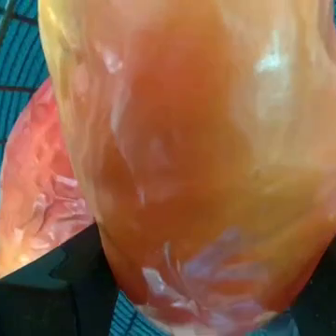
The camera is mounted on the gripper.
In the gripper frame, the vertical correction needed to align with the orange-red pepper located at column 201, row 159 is 0.036m up.
